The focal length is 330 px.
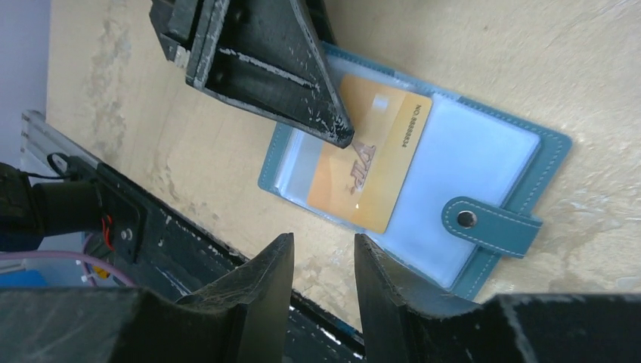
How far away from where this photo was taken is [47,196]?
0.355 meters

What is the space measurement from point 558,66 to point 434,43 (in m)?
0.065

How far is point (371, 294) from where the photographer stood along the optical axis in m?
0.086

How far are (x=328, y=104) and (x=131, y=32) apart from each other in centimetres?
32.4

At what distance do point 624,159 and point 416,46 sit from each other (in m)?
0.119

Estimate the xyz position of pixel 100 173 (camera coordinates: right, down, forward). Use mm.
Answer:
(-293, -16, 422)

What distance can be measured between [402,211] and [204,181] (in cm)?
20.0

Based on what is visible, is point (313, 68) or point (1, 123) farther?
point (1, 123)

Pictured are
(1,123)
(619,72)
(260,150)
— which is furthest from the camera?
(1,123)

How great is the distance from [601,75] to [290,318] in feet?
0.808

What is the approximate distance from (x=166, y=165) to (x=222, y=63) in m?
0.221

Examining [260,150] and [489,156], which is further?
[260,150]

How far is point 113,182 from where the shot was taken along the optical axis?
0.406 meters

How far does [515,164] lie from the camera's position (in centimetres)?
16.5

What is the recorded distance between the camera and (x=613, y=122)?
149 millimetres

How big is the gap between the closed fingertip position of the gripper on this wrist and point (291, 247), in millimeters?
24

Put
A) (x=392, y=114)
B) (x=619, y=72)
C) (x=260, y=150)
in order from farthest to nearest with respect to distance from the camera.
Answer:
1. (x=260, y=150)
2. (x=392, y=114)
3. (x=619, y=72)

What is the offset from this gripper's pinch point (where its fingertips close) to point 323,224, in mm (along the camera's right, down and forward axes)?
(0, 2, 93)

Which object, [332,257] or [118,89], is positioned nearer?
[332,257]

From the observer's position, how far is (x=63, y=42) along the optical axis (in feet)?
1.540

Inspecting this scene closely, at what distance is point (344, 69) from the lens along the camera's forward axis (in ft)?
0.671

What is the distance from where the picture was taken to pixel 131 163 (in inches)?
15.18

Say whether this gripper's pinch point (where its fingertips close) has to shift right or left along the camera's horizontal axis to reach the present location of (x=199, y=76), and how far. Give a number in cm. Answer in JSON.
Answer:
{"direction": "left", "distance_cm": 5.9}

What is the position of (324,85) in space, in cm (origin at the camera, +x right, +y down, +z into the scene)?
(-0.1, -5.1, 16.7)

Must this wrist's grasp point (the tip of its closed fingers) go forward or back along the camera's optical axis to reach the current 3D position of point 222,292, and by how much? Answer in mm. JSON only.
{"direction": "back", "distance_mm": 71}

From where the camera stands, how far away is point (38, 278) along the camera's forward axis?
55.0cm

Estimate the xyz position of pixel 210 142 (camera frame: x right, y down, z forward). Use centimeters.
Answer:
(-10.8, -4.1, 30.4)
